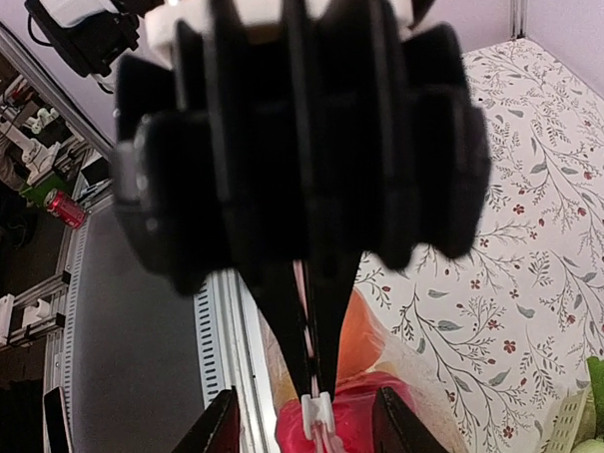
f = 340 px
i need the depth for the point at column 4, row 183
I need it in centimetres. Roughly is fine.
242 centimeters.

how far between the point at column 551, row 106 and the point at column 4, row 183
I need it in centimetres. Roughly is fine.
Around 388 centimeters, point to point.

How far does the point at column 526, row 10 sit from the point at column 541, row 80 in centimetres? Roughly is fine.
Looks like 23 centimeters.

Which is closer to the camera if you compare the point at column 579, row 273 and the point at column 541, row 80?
The point at column 579, row 273, I think.

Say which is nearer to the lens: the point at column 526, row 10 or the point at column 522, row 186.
That's the point at column 522, row 186.

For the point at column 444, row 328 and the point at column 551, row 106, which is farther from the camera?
My answer is the point at column 551, row 106.

